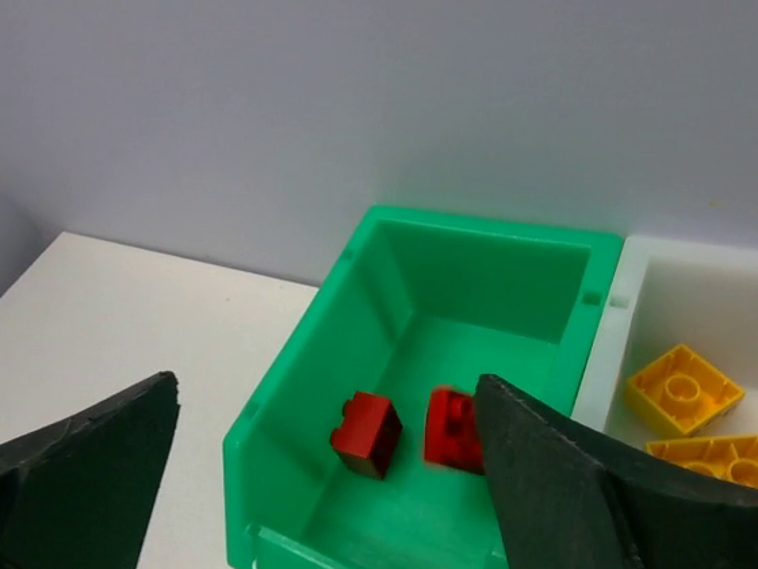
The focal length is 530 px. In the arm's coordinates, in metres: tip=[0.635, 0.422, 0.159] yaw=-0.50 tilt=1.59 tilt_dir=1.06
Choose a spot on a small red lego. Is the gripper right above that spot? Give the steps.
Small red lego: pixel (366, 438)
Spot straight below the gripper: (420, 540)
Offset right in the image ≈ -0.016 m
Offset up in the image ≈ 0.038 m
Image right, in the arm's axes = (cos(yaw), sin(yaw)) = (cos(-0.50), sin(-0.50)) = (0.878, -0.479)
Image up, in the arm's axes = (-sin(yaw), cos(yaw)) = (0.479, 0.878)
Move = offset right * image right + offset up * image up = -0.016 * (0.878, -0.479) + 0.038 * (0.479, 0.878) = (0.004, 0.041) m
New position = tip + move = (0.635, 0.422) + (0.004, 0.041) = (0.639, 0.463) m
Distance to move = sqrt(0.004^2 + 0.041^2) = 0.041 m
Lined up (within 0.02 m)? 0.041 >= 0.02, so no
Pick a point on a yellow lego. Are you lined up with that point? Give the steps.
Yellow lego: pixel (678, 394)
Spot straight below the gripper: (420, 540)
Offset right in the image ≈ 0.122 m
Offset up in the image ≈ 0.043 m
Image right, in the arm's axes = (cos(yaw), sin(yaw)) = (cos(-0.50), sin(-0.50)) = (0.878, -0.479)
Image up, in the arm's axes = (-sin(yaw), cos(yaw)) = (0.479, 0.878)
Move = offset right * image right + offset up * image up = 0.122 * (0.878, -0.479) + 0.043 * (0.479, 0.878) = (0.128, -0.021) m
New position = tip + move = (0.635, 0.422) + (0.128, -0.021) = (0.763, 0.401) m
Distance to move = sqrt(0.128^2 + (-0.021)^2) = 0.130 m
Lined up (within 0.02 m)? 0.130 >= 0.02, so no
